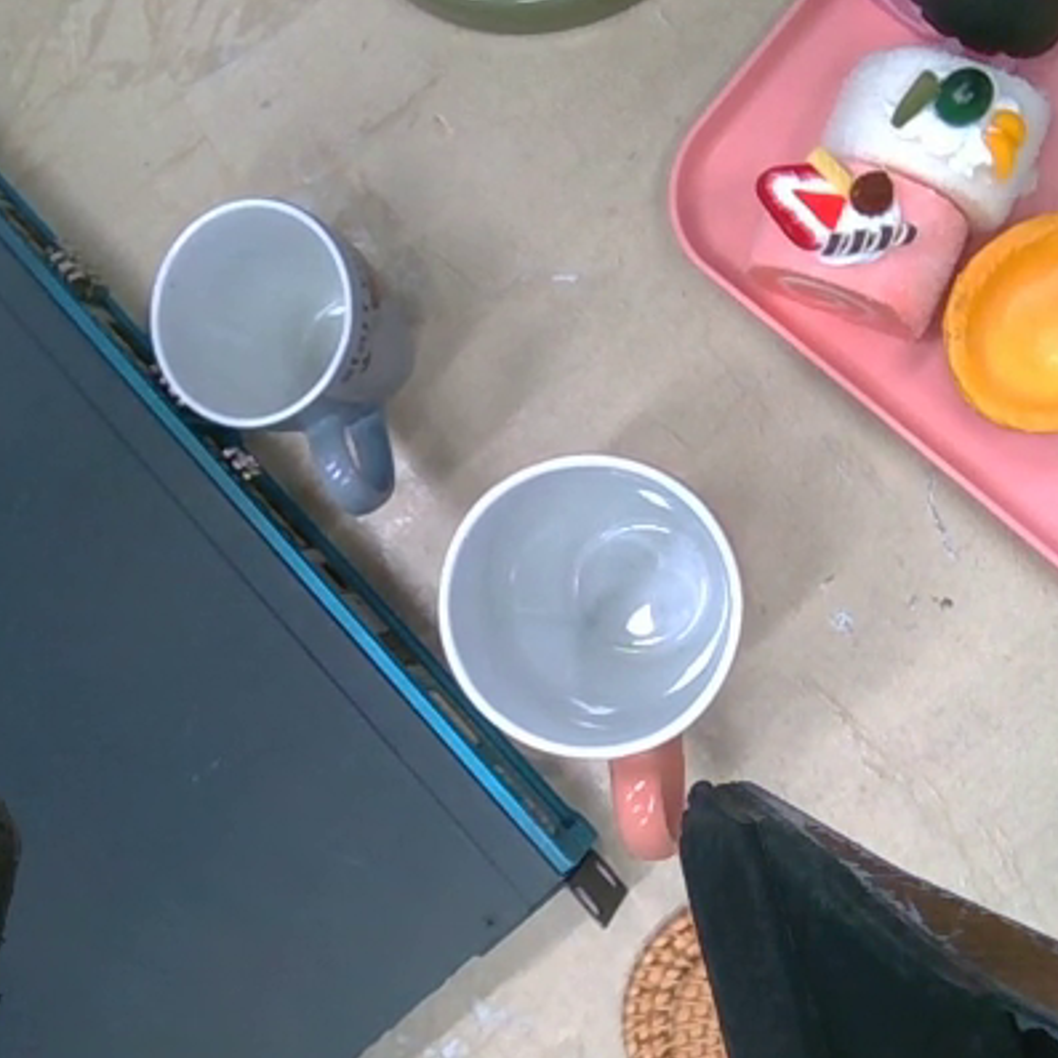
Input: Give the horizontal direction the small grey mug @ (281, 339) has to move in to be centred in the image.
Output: right
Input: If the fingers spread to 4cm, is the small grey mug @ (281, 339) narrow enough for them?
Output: no
